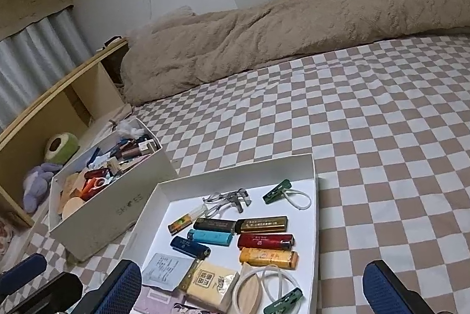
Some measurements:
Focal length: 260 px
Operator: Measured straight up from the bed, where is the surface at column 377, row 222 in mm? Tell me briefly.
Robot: It's 0 mm up.
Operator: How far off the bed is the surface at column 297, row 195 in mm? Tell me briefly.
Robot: Its height is 0 mm.
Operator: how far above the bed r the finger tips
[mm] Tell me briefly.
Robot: The drop is 192 mm.
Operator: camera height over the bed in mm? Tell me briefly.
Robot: The camera is at 301 mm.
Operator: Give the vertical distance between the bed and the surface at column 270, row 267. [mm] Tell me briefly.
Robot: Its height is 18 mm.
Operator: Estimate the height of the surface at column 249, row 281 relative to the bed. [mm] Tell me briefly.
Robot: Its height is 19 mm.
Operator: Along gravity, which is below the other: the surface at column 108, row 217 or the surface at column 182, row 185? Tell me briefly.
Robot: It's the surface at column 182, row 185.
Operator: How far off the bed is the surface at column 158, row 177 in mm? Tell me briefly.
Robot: Its height is 46 mm.
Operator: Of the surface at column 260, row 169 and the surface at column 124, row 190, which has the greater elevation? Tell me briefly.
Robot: The surface at column 124, row 190 is higher.
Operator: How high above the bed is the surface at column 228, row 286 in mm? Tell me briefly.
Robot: Its height is 29 mm.
